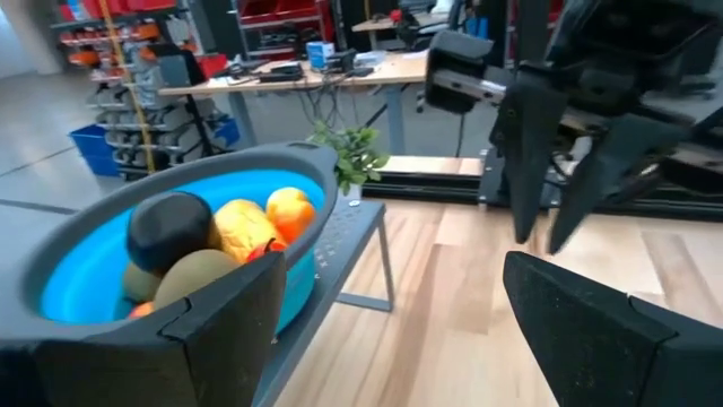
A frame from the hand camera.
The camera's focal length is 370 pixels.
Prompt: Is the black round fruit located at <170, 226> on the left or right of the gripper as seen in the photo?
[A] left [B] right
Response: [A] left

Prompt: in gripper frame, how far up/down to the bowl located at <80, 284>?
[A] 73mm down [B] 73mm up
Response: [A] 73mm down

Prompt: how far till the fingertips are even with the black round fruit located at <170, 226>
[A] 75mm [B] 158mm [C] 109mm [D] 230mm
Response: [C] 109mm

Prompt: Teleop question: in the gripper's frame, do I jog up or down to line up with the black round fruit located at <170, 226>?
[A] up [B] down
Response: [B] down

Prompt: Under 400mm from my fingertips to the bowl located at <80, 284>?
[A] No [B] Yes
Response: [B] Yes

